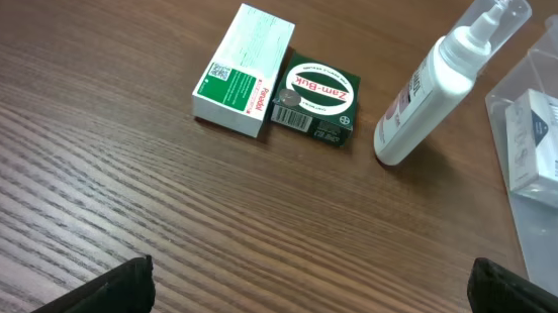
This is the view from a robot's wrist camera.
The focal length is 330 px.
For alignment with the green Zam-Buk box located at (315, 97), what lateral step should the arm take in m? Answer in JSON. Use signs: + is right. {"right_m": 0.003}
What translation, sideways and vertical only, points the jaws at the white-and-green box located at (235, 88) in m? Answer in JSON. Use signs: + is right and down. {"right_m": -0.055, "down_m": -0.014}
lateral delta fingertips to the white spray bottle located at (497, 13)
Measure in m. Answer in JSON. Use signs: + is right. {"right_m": 0.102}
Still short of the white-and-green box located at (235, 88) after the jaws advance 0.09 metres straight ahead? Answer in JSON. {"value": true}
